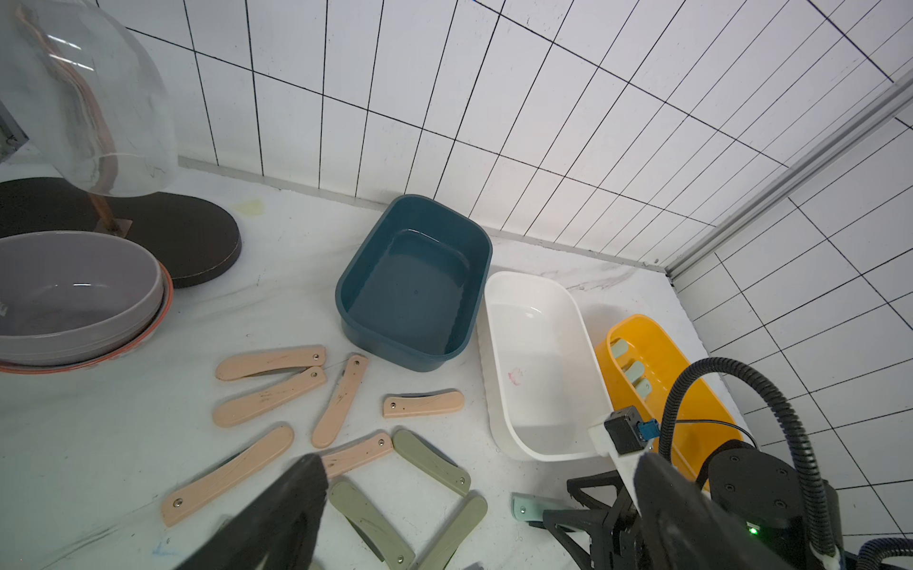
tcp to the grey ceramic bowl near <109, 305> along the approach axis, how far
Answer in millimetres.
roughly 187 millimetres
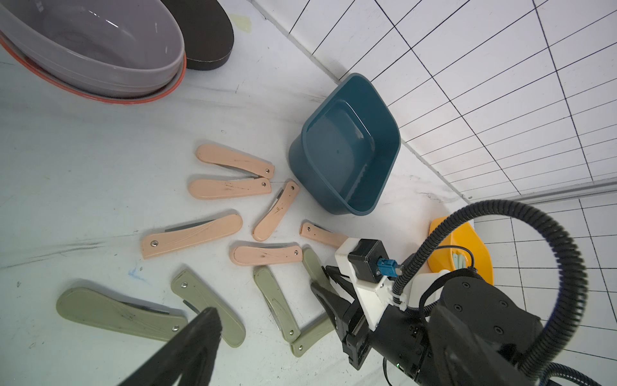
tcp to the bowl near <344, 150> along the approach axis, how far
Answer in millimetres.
roughly 350 millimetres
